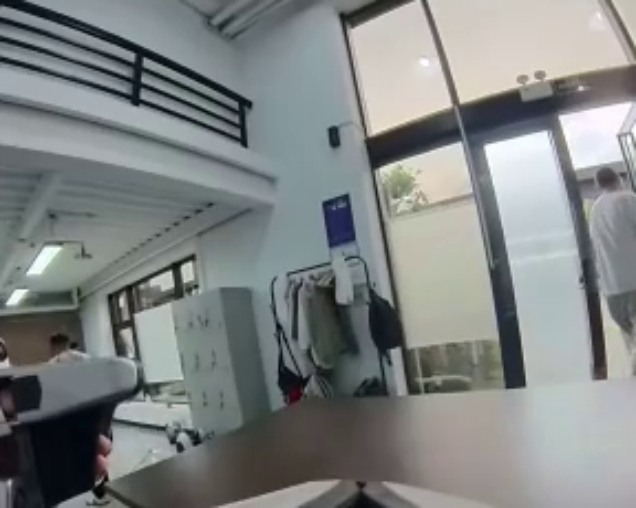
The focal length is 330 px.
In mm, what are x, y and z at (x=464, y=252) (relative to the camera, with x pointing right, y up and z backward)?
(1242, 37, -2688)

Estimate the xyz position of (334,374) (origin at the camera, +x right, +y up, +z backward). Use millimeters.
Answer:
(138, -1096, -2915)

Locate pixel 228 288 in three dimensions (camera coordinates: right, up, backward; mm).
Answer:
(-906, -330, -3357)

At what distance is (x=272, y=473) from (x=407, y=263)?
101.01 inches

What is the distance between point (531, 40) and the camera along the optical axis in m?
2.479

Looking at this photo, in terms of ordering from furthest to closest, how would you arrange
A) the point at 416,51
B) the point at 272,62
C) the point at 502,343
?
the point at 272,62, the point at 416,51, the point at 502,343

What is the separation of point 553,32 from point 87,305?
7923mm

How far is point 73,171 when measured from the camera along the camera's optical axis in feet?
6.778

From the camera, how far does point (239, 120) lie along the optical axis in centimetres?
365.2

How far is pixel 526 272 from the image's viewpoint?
2.385 meters

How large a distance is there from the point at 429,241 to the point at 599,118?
1.884m

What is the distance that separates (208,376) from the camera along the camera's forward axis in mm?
3287

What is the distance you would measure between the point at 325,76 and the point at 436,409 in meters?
3.355

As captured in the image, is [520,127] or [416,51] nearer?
[520,127]

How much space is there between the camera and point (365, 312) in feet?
9.209

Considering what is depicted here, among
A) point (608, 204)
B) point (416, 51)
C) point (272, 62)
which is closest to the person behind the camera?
point (608, 204)

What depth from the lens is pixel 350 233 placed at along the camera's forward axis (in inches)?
116.90

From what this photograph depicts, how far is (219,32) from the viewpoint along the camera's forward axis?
3.831 m

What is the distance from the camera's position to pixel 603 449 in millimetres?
377

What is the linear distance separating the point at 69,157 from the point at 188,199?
5.648 ft

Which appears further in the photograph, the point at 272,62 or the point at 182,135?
the point at 272,62

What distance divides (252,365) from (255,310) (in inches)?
23.07
